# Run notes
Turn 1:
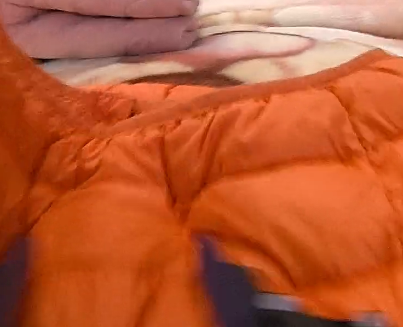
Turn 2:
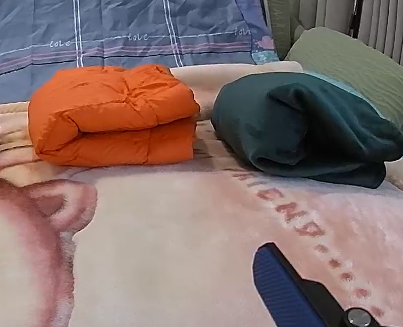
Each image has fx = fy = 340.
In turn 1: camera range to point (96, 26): 299 millimeters.
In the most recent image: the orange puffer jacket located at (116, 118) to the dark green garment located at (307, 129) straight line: 235 millimeters.
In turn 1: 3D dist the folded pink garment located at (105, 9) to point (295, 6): 296 millimeters.
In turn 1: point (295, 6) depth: 449 millimeters.
